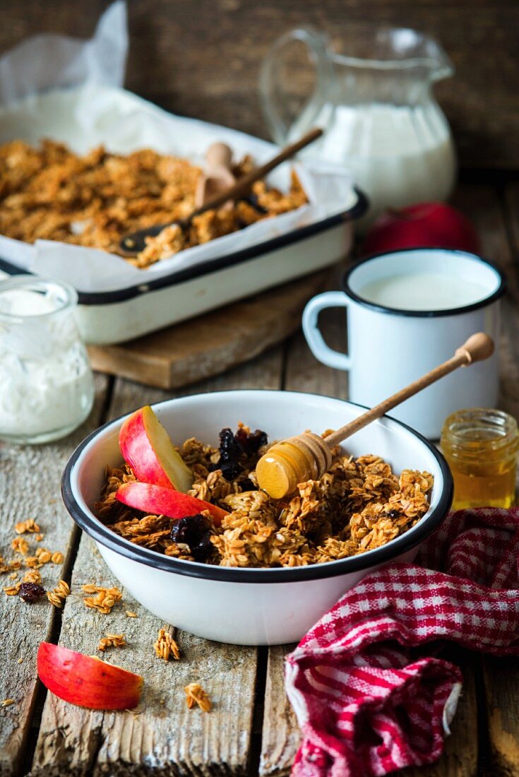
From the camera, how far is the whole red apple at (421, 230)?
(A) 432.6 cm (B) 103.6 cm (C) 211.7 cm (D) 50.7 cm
(B)
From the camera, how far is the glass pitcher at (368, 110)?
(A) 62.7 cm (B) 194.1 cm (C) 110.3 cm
(C)
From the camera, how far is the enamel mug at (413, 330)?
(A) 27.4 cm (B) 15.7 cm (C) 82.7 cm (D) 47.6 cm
(C)
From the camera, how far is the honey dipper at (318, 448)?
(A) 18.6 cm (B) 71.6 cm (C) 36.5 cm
(B)
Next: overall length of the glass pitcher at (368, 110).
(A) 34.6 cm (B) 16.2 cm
(B)
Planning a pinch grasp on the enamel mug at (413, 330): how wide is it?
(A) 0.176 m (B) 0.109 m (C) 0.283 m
(B)
